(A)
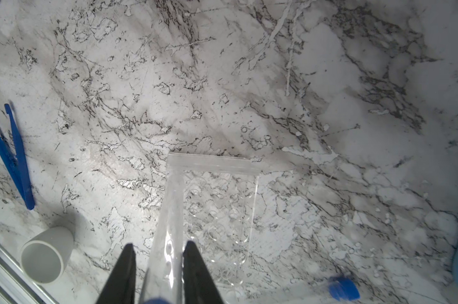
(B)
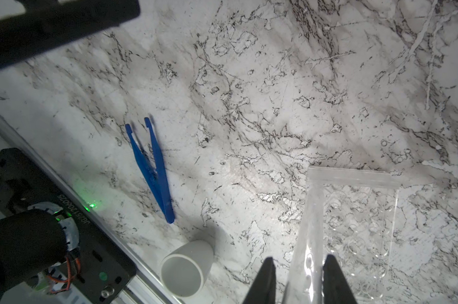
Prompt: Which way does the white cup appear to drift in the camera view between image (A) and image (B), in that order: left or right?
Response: right

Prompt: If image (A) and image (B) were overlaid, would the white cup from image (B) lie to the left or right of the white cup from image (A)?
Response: right

